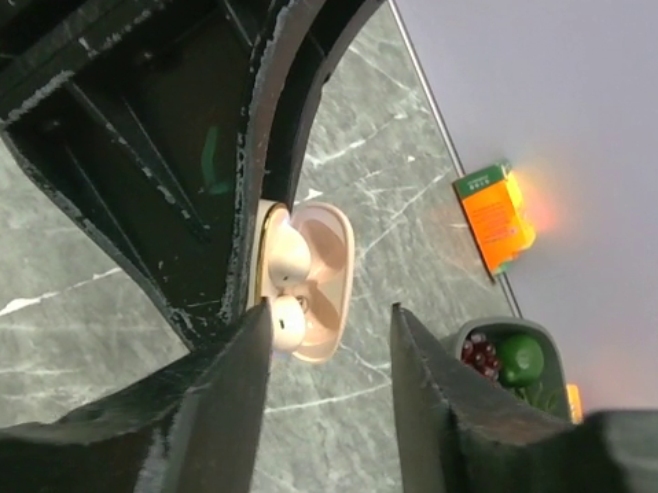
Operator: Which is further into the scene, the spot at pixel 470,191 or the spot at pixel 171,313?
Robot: The spot at pixel 470,191.
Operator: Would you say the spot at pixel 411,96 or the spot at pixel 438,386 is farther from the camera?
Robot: The spot at pixel 411,96.
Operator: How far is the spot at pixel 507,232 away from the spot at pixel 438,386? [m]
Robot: 0.694 metres.
